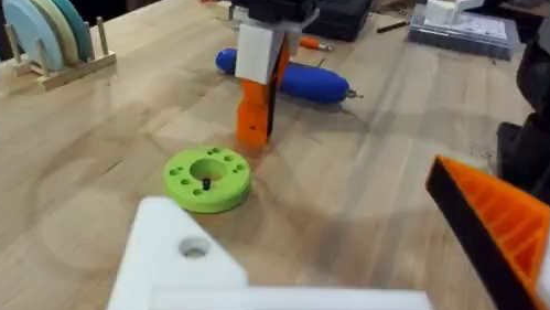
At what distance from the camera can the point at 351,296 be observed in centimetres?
10.7

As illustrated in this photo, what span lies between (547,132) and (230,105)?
1.185ft

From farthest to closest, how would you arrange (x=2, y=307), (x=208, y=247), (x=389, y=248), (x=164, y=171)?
1. (x=164, y=171)
2. (x=389, y=248)
3. (x=2, y=307)
4. (x=208, y=247)

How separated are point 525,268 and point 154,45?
654 mm

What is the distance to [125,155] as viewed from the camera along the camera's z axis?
44.7 centimetres

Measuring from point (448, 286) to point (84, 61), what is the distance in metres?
0.553

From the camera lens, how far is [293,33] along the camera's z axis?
1.332 feet

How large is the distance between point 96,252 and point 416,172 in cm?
35.1

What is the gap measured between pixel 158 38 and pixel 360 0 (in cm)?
40.9

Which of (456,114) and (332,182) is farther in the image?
(456,114)

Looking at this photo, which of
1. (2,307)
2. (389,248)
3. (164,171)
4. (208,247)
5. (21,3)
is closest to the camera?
(208,247)

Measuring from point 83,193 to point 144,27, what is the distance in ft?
1.548

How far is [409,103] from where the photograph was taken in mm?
607

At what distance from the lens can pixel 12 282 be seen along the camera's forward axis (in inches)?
12.08

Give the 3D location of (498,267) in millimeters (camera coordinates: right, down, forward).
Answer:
(95, 48, 179)

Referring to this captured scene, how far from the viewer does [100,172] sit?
0.419 m

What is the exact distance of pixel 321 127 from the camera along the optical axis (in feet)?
1.742

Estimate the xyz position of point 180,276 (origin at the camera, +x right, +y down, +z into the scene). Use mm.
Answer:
(-29, 37, 121)

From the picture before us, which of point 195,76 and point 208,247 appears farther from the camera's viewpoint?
point 195,76

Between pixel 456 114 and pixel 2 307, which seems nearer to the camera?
pixel 2 307

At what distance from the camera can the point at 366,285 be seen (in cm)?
34.5

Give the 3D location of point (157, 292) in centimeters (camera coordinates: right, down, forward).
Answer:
(-3.1, 3.6, 10.4)

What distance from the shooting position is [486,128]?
0.570 meters
